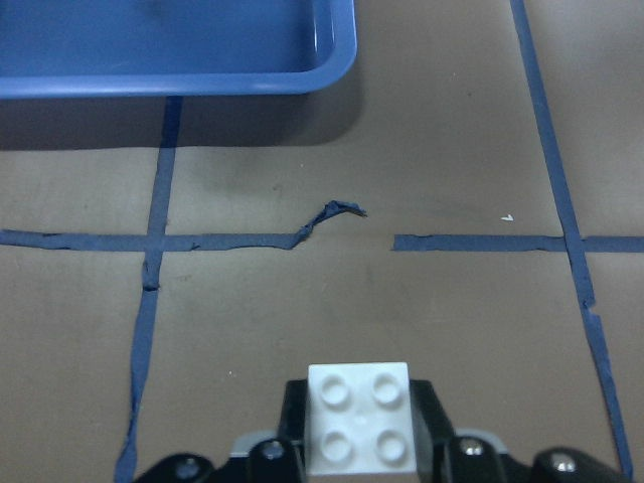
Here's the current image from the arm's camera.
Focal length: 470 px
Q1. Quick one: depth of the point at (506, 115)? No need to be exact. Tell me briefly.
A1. It's about 30 centimetres away.

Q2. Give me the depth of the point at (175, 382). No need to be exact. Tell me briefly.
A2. 23 centimetres from the camera.

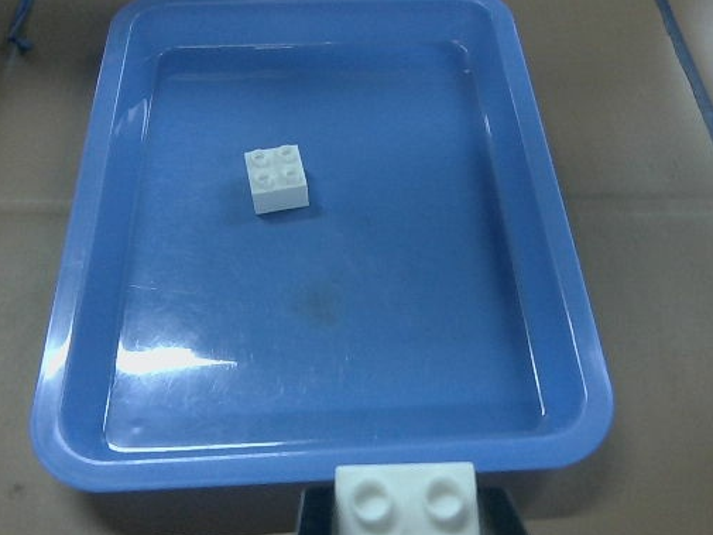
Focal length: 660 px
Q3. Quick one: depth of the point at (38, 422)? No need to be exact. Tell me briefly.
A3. It's about 29 centimetres away.

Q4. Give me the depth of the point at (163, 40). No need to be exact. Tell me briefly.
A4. 46 centimetres from the camera.

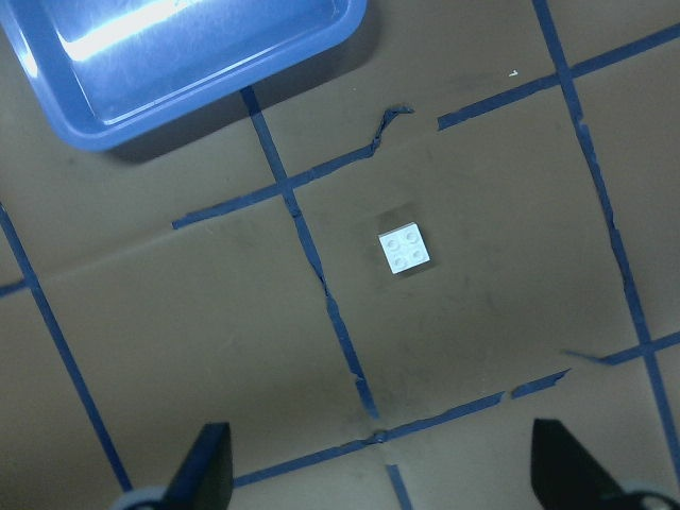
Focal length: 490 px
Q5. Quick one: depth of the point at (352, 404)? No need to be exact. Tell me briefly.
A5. It's about 43 centimetres away.

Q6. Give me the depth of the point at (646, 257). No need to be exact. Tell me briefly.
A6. 40 centimetres from the camera.

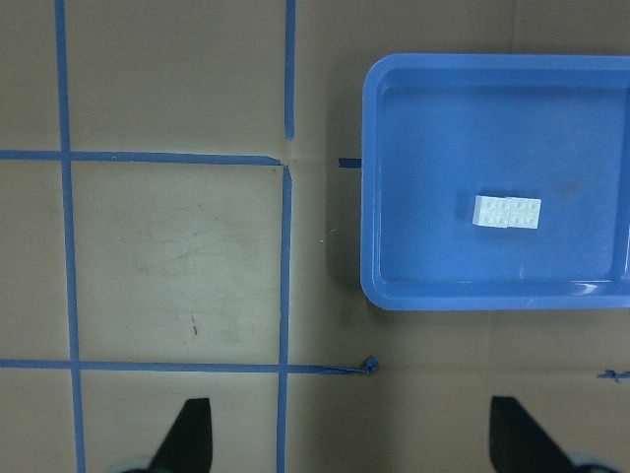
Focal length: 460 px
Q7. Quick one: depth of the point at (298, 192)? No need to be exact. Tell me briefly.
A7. It's about 51 centimetres away.

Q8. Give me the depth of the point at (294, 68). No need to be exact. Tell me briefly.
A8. 49 centimetres from the camera.

